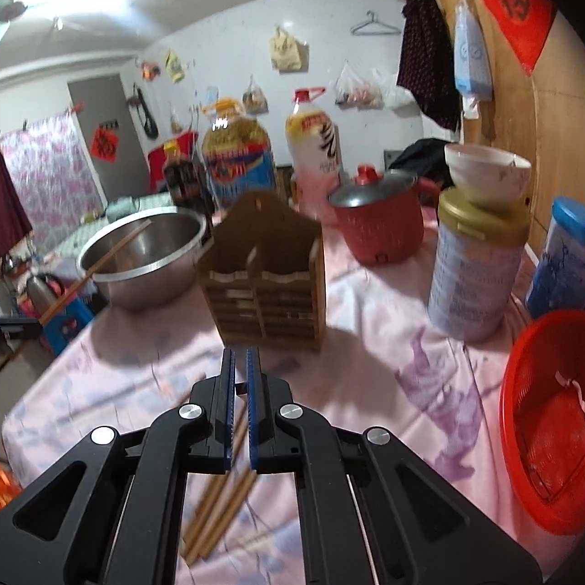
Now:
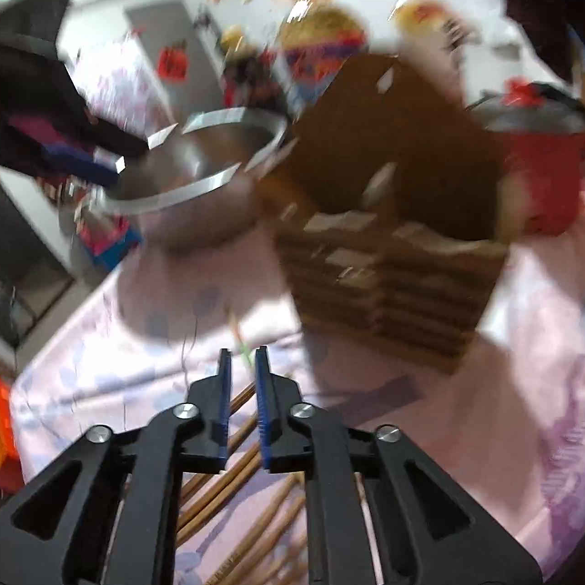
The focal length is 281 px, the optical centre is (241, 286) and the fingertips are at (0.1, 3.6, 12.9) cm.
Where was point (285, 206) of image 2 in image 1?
[208, 272]
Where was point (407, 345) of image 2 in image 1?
[284, 337]
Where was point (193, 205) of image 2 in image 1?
[148, 277]
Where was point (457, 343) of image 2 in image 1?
[311, 329]
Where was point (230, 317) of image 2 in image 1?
[180, 345]
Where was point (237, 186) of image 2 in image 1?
[179, 263]
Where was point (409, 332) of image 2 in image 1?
[282, 329]
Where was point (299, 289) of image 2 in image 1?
[221, 317]
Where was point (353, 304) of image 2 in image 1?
[250, 320]
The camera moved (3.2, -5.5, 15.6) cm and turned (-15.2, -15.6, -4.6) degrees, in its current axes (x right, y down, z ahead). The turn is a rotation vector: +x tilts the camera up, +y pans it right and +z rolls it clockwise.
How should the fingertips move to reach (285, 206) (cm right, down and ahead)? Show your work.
Match in image 1: (208, 272)
Lens distortion: too large to triangulate
Depth by eye ~ 15.1 cm
Right of the camera ~ 2.4 cm
Down from the camera ~ -4.5 cm
Offset = (right, down, depth) - fingertips = (2.4, -4.5, 15.1) - (0.1, 3.6, 12.9) = (2.3, -8.1, 2.2) cm
Would closing now pinch that exact spot? no
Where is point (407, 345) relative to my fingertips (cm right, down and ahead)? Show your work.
Match in image 1: (284, 337)
Lens distortion: too large to triangulate
Depth by eye ~ 15.2 cm
Right of the camera ~ 10.5 cm
Down from the camera ~ 3.8 cm
Offset = (right, down, depth) - fingertips = (10.5, 3.8, 15.2) - (0.1, 3.6, 12.9) = (10.4, 0.2, 2.3) cm
Would closing now pinch that exact spot? no
